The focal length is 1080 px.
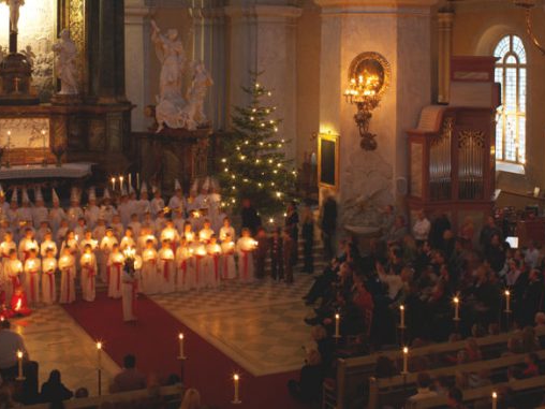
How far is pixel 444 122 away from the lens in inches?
921

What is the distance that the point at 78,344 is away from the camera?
56.0ft

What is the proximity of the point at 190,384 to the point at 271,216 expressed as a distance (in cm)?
1158

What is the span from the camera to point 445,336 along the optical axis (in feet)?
53.7

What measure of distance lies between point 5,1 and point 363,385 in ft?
55.2

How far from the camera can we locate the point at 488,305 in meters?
16.6

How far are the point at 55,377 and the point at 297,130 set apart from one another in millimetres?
20105

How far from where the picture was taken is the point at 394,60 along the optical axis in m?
23.7

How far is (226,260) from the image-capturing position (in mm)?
21550

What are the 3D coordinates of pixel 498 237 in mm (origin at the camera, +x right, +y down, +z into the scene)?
(4204, 619, 20235)

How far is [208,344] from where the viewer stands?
672 inches

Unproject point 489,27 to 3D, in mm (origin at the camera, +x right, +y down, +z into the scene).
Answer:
(6145, -5008, 30740)

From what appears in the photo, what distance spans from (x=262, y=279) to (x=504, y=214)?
7550 mm

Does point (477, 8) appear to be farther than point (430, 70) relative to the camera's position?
Yes

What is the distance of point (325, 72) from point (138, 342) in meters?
9.72

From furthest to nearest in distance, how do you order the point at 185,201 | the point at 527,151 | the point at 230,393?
the point at 527,151, the point at 185,201, the point at 230,393

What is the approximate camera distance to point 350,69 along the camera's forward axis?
23.9 meters

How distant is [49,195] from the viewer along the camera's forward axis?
2596 centimetres

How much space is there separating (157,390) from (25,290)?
8194mm

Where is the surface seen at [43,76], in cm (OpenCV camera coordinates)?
(-589, -328, 2774)

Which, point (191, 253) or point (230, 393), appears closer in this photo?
point (230, 393)

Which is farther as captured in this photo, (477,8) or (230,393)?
(477,8)

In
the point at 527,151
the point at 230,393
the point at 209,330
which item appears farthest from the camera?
the point at 527,151
